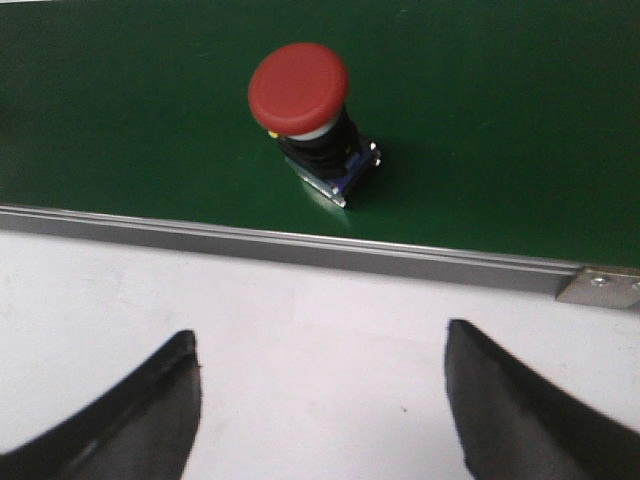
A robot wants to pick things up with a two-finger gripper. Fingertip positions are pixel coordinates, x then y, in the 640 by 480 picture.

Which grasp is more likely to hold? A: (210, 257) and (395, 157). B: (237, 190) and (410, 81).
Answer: B

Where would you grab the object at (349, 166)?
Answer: [[251, 159], [380, 89]]

